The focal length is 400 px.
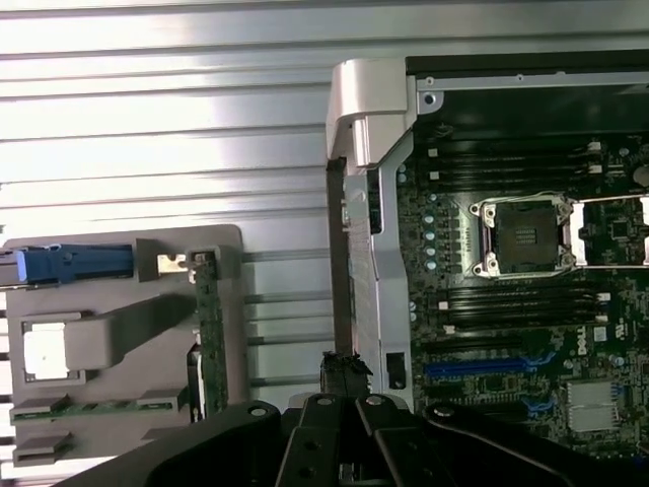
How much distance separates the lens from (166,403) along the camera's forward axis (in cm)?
34.9

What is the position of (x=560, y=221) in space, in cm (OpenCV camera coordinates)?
(21.8, -2.4, 36.5)

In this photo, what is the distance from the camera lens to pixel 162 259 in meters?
0.370

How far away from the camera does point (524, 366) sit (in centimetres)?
35.8

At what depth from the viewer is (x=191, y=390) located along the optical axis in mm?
298

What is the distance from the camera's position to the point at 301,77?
14.94 inches

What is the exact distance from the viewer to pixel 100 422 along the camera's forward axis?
0.370m

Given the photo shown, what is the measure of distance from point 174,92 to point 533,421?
456 mm

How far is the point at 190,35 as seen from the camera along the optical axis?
14.85 inches

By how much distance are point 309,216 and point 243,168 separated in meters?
0.077

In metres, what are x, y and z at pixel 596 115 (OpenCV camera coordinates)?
(0.208, -0.101, 0.300)

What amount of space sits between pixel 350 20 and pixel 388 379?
334 millimetres

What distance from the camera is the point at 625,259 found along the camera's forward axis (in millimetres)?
369

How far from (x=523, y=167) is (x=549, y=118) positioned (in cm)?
7.0

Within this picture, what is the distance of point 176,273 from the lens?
0.372 meters

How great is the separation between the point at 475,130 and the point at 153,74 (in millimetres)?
300

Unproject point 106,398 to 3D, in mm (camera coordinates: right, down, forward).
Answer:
(-203, 140, 370)

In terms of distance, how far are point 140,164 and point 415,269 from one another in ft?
0.905
